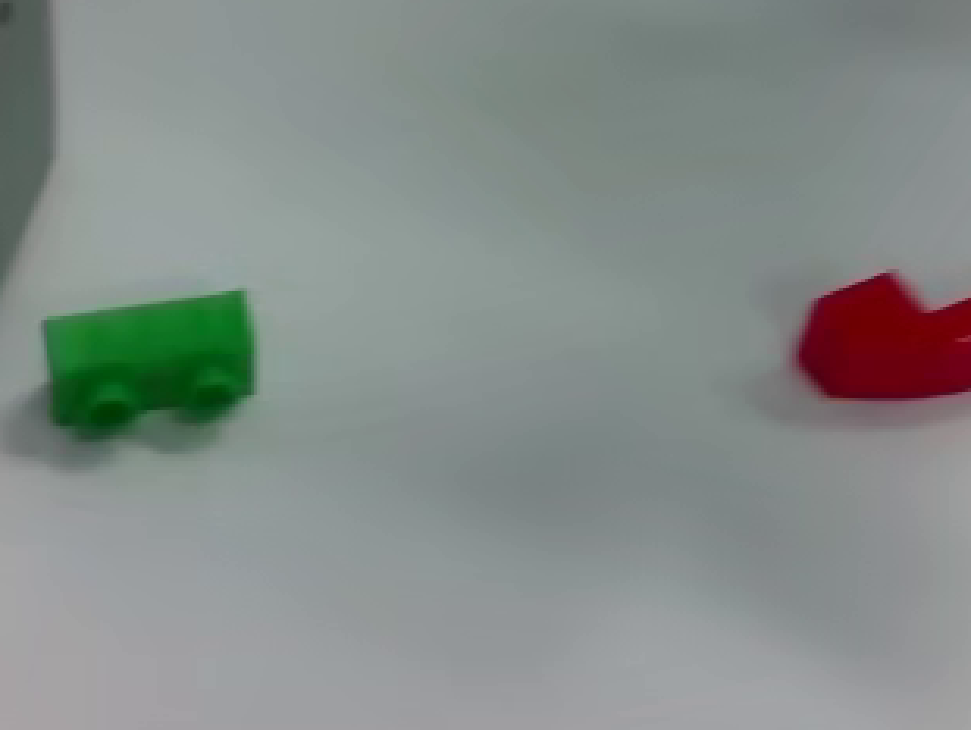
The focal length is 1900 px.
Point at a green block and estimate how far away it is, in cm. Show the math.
Pixel: (158, 358)
Opposite edges: (50, 380), (252, 352)
Size in pixels = √((252 − 50)² + (380 − 352)²) = 204 px
Actual size ≈ 3.0 cm
Distance = focal length × actual size ÷ size in pixels = 1900 × 3.0 ÷ 204 = 27.9 cm
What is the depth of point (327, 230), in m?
0.323
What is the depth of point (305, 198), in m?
0.327
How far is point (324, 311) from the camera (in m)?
0.311
